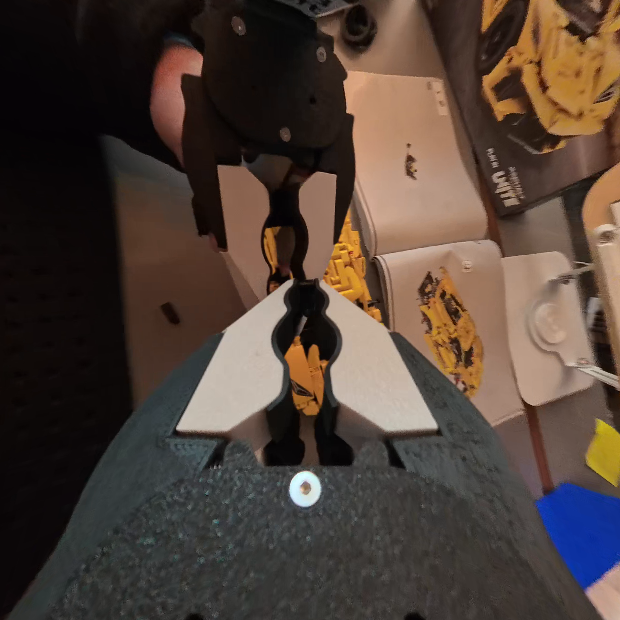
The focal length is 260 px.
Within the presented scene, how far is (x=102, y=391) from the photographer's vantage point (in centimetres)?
23.1

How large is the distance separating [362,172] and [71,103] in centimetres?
29.5

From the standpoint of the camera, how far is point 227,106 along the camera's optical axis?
0.379 feet

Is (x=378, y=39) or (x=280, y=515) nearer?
(x=280, y=515)

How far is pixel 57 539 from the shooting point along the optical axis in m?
0.211

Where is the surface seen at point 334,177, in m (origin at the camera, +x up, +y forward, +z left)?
(0.077, 0.150, -0.014)

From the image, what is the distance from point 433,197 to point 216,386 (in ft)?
1.300

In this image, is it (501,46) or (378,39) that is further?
(378,39)

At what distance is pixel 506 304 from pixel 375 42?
0.435 meters

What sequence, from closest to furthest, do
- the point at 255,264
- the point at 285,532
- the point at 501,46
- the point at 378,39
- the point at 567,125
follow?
the point at 285,532 < the point at 255,264 < the point at 567,125 < the point at 501,46 < the point at 378,39

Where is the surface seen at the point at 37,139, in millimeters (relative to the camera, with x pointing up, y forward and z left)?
(159, 242, 253)

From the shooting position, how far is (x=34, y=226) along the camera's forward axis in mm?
231

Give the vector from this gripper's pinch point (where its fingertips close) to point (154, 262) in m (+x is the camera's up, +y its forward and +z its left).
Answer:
(0.035, 0.120, 0.162)

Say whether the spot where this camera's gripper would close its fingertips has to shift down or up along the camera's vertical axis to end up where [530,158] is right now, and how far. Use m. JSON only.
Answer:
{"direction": "up", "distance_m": 0.188}

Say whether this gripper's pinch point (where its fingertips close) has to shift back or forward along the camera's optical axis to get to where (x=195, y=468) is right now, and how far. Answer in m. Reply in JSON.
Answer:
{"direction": "back", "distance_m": 0.096}

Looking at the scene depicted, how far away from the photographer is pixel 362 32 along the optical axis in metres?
0.356

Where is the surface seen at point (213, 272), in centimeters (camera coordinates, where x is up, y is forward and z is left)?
(4.2, 28.7, 10.6)

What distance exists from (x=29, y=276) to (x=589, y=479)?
759 millimetres

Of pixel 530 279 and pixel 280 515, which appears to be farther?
pixel 530 279

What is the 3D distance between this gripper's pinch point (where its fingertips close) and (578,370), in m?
0.518

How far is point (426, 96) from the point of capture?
39.1 centimetres

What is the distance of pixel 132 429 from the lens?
64 millimetres

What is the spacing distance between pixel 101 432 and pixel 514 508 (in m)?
0.292

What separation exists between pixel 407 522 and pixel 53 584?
0.059 metres

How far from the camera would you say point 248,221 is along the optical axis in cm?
13.4

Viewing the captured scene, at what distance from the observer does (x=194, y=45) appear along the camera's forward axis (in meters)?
0.116

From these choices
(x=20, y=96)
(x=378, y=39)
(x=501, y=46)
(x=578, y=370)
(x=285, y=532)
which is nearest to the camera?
(x=285, y=532)
